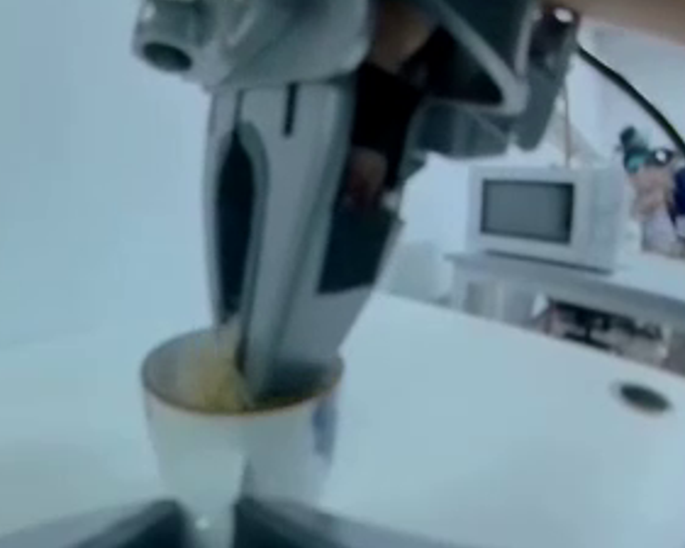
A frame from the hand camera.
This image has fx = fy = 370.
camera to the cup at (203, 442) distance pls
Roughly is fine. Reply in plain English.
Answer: The camera's distance to the cup at (203, 442) comes out to 0.09 meters.
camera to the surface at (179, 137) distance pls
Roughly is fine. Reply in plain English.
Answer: The camera's distance to the surface at (179, 137) comes out to 0.46 meters.
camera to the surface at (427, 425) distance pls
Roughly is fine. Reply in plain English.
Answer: The camera's distance to the surface at (427, 425) comes out to 0.27 meters.
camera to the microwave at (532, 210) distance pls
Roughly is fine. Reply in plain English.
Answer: The camera's distance to the microwave at (532, 210) comes out to 1.02 meters.
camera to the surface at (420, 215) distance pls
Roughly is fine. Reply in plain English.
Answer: The camera's distance to the surface at (420, 215) comes out to 1.29 meters.
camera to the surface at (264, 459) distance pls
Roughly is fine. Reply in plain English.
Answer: The camera's distance to the surface at (264, 459) comes out to 0.10 meters.
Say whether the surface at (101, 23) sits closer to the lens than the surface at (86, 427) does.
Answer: No
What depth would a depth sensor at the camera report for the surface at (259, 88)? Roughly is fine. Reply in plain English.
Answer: The surface at (259, 88) has a depth from the camera of 0.11 meters.
